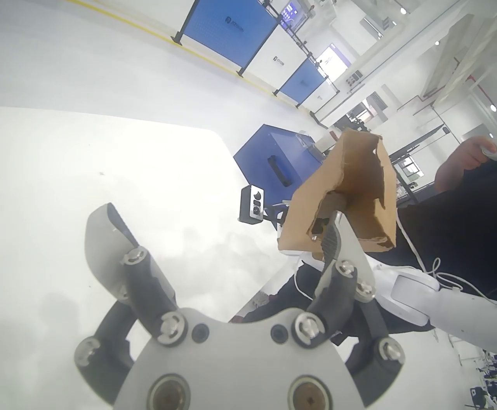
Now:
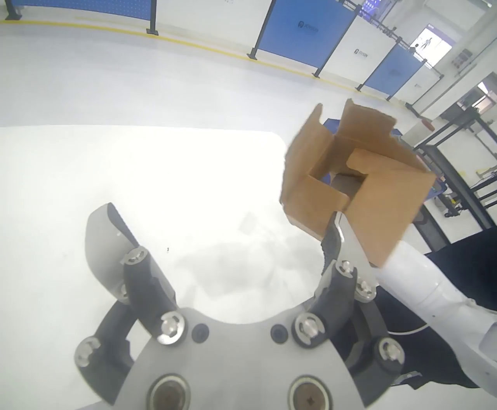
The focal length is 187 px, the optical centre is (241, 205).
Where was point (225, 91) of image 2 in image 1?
[147, 74]
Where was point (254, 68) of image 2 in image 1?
[179, 54]
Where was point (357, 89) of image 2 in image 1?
[274, 93]
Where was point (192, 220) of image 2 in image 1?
[139, 227]
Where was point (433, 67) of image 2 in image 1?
[332, 83]
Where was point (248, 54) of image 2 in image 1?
[173, 37]
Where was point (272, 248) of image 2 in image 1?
[225, 247]
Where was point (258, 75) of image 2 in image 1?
[183, 62]
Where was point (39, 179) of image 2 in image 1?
out of view
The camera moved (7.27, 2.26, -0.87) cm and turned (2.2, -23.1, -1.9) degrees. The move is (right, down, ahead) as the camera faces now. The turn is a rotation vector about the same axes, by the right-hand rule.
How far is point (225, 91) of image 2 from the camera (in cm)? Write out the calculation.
In image 1: (147, 74)
Lens distortion: too large to triangulate
Depth by eye ~ 217.5 cm
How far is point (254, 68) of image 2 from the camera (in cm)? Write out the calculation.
In image 1: (179, 54)
Lens distortion: too large to triangulate
Depth by eye ~ 277.6 cm
